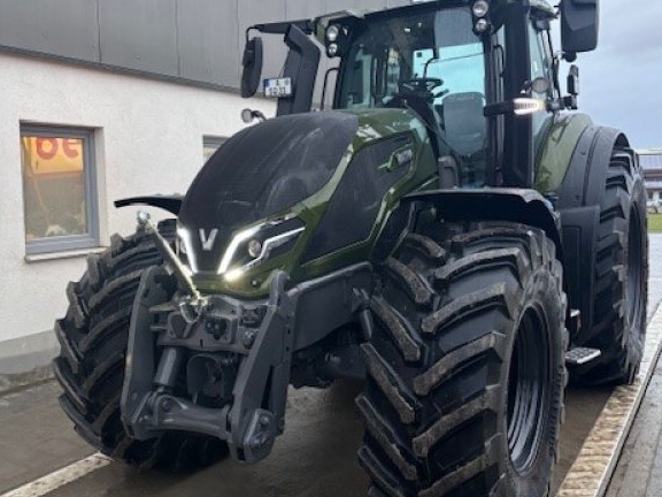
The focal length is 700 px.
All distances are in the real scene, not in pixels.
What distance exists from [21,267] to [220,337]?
3.54 metres

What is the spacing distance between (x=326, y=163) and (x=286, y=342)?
2.67ft

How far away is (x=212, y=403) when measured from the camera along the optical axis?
2.84m

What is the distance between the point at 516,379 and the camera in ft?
11.1

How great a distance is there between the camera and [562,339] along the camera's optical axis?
10.9ft

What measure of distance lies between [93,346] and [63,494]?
827 mm

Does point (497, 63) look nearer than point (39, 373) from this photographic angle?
Yes

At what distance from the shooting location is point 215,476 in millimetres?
3742

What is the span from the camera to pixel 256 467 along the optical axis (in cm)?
385

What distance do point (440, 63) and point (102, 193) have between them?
11.8 ft

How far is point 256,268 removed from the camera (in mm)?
2826

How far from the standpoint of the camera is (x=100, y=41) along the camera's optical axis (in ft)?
20.5

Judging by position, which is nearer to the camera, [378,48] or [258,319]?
[258,319]

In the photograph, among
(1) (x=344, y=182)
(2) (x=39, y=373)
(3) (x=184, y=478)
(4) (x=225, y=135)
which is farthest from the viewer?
(4) (x=225, y=135)

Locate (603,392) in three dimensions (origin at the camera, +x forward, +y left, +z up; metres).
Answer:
(4.93, -1.87, -0.99)

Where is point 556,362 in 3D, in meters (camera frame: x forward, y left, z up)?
(3.33, -1.05, -0.53)

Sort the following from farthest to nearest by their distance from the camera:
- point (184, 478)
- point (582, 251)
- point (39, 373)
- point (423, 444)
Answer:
point (39, 373), point (582, 251), point (184, 478), point (423, 444)

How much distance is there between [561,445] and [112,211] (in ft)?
14.3

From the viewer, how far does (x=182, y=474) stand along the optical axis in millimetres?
3761

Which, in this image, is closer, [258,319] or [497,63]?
[258,319]

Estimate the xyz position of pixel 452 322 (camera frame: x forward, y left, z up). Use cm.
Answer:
(270, -46, -28)

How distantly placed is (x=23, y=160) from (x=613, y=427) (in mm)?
4841

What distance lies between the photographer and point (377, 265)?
3297 mm
